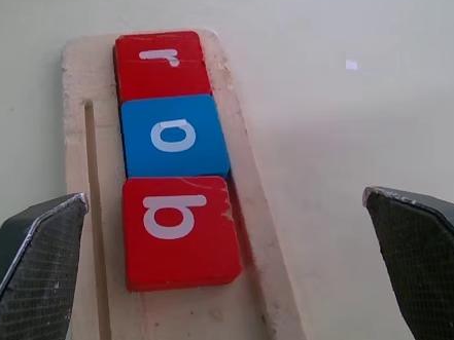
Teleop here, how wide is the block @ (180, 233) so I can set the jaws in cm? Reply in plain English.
The breadth of the block @ (180, 233) is about 2.9 cm.
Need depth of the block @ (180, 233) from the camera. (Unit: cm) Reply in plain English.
The distance from the camera to the block @ (180, 233) is 10.6 cm.
